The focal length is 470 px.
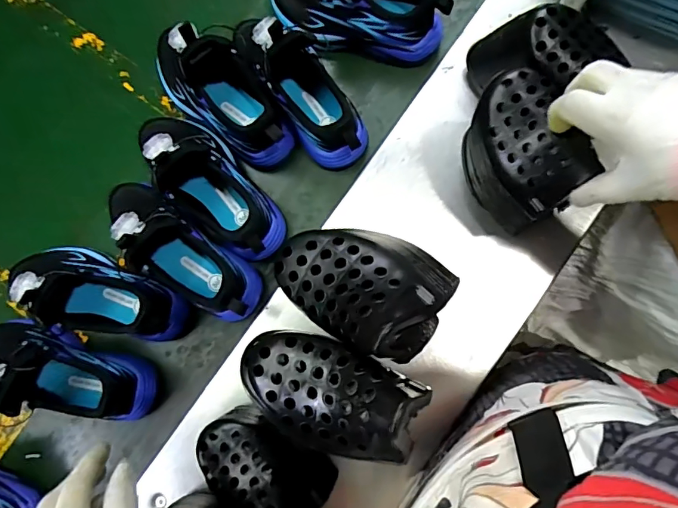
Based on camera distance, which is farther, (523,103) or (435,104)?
(435,104)

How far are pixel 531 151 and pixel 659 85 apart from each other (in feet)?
0.34

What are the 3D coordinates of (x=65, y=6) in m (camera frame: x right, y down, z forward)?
(-0.374, -0.339, 0.637)

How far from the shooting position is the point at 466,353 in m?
0.50

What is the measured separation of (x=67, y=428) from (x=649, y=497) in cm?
58.6

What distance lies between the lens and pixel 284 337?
362 millimetres

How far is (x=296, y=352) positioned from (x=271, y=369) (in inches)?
0.94

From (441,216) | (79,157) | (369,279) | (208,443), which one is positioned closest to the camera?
(369,279)

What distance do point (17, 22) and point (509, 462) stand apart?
0.78 meters

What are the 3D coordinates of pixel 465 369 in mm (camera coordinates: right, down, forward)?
(133, 121, 490)

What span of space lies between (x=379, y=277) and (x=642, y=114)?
20.3 centimetres

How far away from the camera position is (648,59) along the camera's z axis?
0.55m

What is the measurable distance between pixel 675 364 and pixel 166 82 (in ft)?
2.62

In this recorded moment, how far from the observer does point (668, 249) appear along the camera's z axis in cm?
61.9

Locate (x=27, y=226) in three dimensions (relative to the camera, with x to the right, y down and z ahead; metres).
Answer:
(-0.402, -0.036, 0.602)

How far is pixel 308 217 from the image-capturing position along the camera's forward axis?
55.0 cm

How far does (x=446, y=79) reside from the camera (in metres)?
0.54

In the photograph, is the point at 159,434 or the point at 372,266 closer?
the point at 372,266

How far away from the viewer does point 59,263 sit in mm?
520

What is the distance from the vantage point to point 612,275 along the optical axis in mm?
697

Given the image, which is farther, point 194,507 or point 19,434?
point 19,434

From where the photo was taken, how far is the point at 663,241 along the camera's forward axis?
62.4 centimetres

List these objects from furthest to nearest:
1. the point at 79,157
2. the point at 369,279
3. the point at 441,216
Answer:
the point at 79,157 → the point at 441,216 → the point at 369,279
